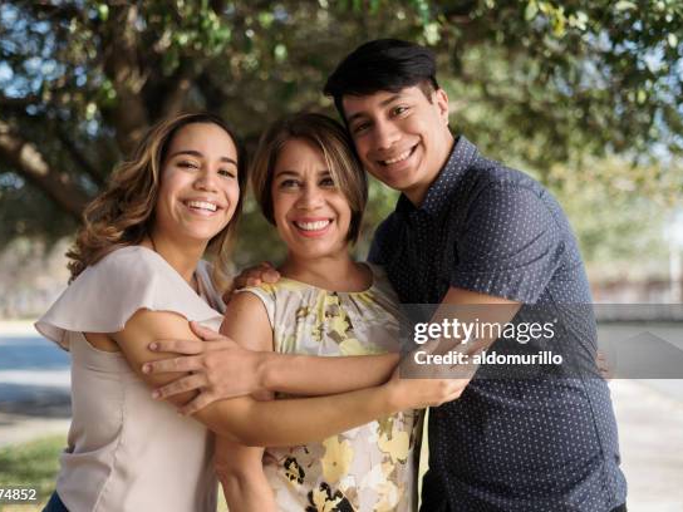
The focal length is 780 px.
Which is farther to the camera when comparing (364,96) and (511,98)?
(511,98)

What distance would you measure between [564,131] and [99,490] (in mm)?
7773

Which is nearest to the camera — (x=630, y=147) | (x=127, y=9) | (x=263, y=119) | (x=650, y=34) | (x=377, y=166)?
(x=377, y=166)

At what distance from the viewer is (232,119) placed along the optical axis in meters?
11.0

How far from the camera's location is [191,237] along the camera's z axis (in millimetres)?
2690

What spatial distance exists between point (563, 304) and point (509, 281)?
300 mm

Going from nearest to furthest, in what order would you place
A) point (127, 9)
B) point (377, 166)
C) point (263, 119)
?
point (377, 166), point (127, 9), point (263, 119)

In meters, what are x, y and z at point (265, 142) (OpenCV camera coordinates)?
(-0.27, -0.40, 2.76)

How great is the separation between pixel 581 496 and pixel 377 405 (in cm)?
73

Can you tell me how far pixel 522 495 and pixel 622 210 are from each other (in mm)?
34562

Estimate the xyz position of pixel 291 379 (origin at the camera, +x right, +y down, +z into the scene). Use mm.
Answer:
(-147, 367, 2316)

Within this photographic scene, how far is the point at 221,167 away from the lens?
8.96 feet

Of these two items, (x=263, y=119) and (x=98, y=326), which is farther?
(x=263, y=119)

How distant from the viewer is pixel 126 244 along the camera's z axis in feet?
8.47

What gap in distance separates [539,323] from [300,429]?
32.3 inches

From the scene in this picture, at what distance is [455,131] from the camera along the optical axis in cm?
821

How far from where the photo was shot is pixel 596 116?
26.6 ft

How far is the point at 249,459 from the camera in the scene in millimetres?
2367

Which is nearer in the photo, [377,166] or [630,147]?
[377,166]

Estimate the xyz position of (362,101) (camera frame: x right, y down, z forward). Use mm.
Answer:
(72, -538, 2712)

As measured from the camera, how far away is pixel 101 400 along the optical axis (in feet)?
7.82

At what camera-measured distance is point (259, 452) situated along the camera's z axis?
2389mm

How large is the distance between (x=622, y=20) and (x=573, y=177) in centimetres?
907
